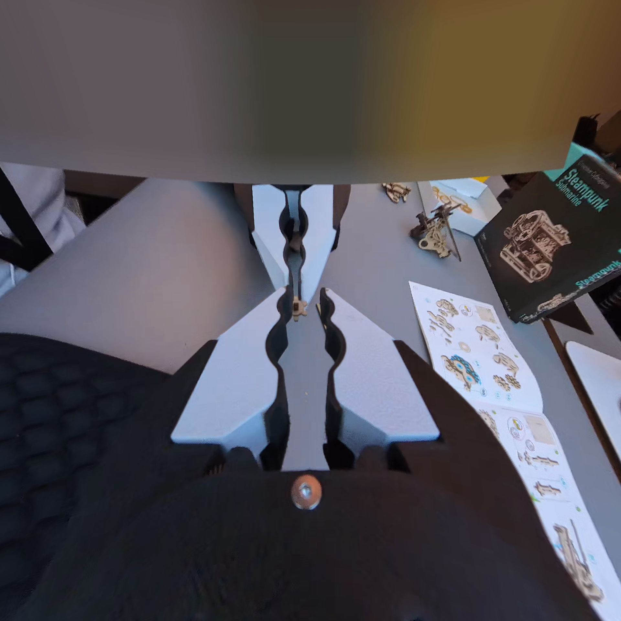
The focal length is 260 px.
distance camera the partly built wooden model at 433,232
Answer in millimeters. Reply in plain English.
The partly built wooden model at 433,232 has a depth from the camera of 393 mm.

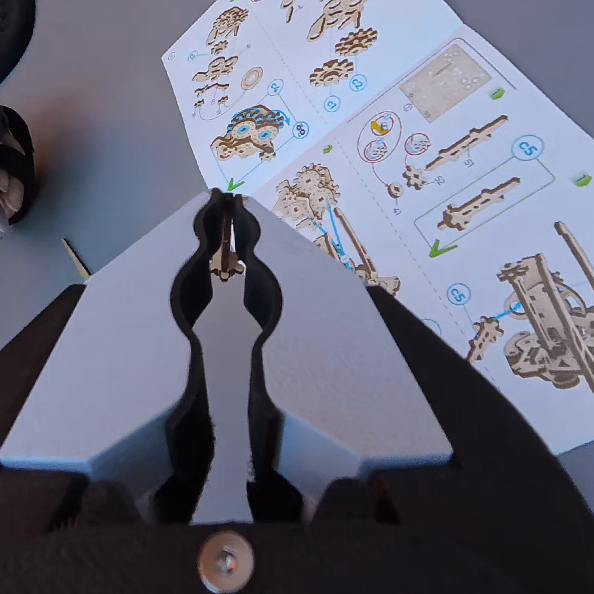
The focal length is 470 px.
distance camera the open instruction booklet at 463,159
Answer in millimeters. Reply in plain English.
The open instruction booklet at 463,159 has a depth from the camera of 189 mm.

